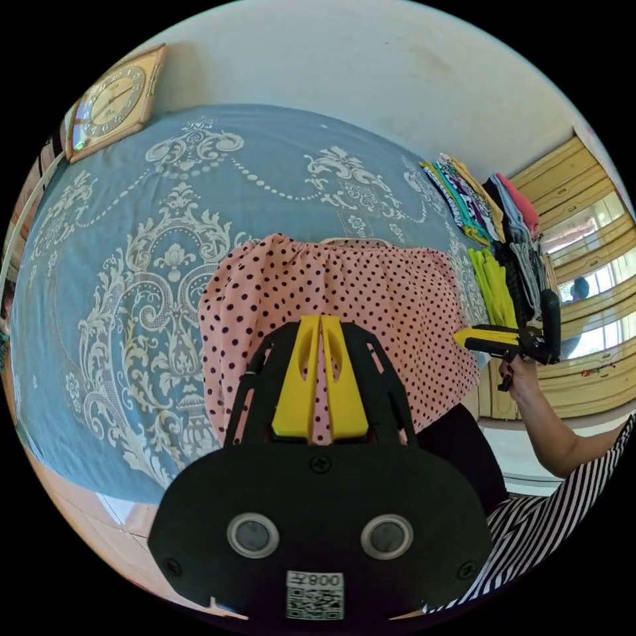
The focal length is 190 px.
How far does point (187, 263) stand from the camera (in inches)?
8.42

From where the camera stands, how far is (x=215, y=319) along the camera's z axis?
0.192 m

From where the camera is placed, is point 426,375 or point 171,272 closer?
point 171,272

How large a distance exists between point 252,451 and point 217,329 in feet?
0.570

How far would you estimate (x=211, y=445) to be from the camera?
6.91 inches

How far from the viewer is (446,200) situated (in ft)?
1.931

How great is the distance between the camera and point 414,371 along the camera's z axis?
0.285 metres

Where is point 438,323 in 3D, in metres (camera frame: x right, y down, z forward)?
(0.238, 0.000, 0.331)

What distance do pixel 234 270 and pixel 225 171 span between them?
0.241m

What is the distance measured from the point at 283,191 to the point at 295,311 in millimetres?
244

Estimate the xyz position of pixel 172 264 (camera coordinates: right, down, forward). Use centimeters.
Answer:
(-21.0, -8.4, 20.4)

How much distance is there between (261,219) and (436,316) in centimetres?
37.1

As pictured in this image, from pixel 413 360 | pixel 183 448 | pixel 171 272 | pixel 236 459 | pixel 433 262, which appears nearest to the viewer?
pixel 236 459

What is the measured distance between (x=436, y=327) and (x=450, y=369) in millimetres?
90

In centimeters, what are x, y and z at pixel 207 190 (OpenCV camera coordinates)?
(-20.1, -23.6, 24.1)

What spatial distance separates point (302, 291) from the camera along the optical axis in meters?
0.248

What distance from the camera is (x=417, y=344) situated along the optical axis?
11.62 inches

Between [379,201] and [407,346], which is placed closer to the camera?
[407,346]

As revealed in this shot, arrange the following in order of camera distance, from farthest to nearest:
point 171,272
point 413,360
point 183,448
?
point 413,360
point 171,272
point 183,448

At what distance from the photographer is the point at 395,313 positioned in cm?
31.2

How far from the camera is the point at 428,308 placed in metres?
0.333

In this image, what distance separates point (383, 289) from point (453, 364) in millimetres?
214

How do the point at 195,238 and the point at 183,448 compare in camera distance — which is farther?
the point at 195,238
